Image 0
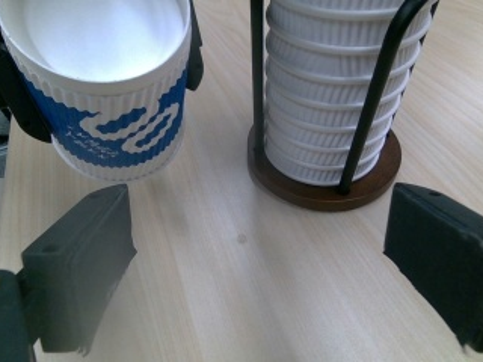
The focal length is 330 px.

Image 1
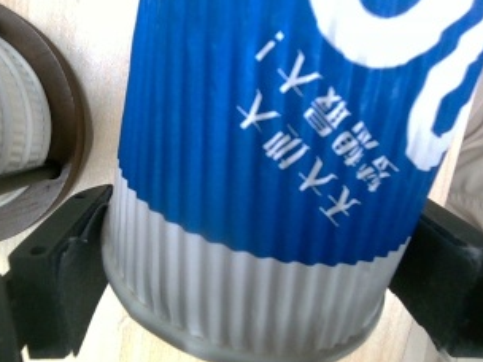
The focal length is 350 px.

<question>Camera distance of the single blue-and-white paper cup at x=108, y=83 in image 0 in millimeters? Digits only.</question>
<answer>95</answer>
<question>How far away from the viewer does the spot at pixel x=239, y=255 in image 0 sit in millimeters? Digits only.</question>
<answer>197</answer>
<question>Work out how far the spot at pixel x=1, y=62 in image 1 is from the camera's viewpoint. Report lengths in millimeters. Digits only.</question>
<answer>110</answer>
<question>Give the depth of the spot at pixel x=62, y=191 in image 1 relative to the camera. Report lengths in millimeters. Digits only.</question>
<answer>144</answer>
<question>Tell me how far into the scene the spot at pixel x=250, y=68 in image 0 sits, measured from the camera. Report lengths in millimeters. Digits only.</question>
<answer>323</answer>
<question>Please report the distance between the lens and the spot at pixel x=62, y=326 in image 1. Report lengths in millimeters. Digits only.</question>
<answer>56</answer>
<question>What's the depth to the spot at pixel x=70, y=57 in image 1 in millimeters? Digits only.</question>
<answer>146</answer>
